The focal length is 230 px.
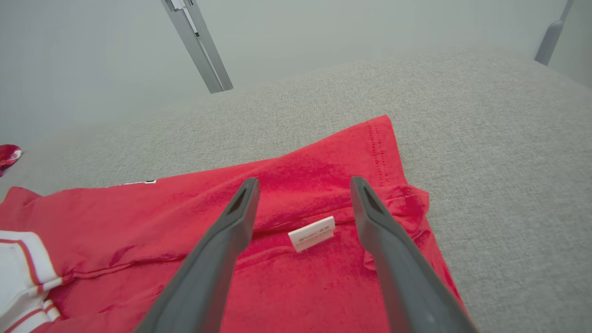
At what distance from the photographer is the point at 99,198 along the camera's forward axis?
0.221 m

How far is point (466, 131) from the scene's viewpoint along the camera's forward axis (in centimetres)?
20.0

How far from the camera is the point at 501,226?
14.1 cm

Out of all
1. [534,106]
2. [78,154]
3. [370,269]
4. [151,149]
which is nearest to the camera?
[370,269]

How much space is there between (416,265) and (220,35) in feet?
2.284

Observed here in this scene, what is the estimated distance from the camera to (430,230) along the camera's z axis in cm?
14.2

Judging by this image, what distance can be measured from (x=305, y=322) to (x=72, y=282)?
0.185m

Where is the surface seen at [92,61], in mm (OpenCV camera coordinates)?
(-585, -301, 630)

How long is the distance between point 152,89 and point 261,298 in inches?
30.36

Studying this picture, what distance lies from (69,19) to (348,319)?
882 millimetres

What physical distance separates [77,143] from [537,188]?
1.870 ft

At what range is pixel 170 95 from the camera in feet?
2.333

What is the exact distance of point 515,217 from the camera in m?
0.142

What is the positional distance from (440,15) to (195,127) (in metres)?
0.662

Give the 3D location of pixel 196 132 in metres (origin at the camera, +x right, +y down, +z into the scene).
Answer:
(-0.127, -0.043, 0.290)

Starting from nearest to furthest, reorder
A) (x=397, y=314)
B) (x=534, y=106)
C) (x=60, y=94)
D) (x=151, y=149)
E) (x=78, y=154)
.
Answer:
(x=397, y=314) < (x=534, y=106) < (x=151, y=149) < (x=78, y=154) < (x=60, y=94)

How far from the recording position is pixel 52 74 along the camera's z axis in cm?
64.9

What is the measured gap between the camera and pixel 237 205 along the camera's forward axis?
0.090 metres

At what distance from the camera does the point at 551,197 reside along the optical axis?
0.145 metres

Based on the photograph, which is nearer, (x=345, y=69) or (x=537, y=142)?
(x=537, y=142)

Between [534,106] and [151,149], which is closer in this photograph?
[534,106]

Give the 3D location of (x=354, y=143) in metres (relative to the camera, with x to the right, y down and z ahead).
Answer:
(0.045, -0.018, 0.176)
